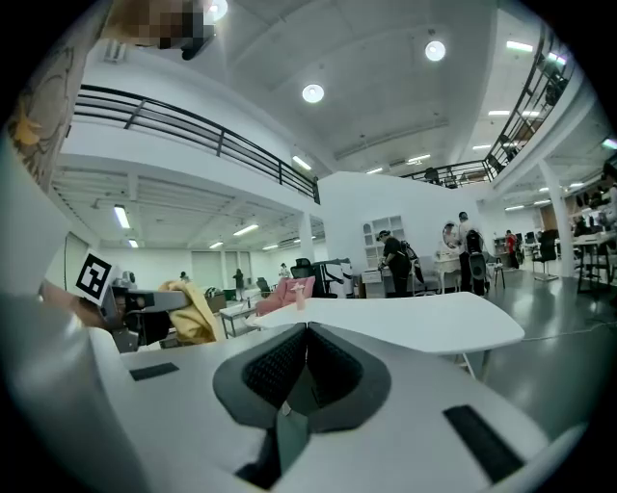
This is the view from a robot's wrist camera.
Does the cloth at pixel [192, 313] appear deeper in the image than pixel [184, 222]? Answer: No
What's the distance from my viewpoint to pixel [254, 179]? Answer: I'd estimate 240cm.
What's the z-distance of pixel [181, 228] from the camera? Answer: Pixel [181, 228] sits about 367cm away.
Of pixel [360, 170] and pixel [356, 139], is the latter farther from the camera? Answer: No
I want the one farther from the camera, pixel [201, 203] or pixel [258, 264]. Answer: My answer is pixel [258, 264].
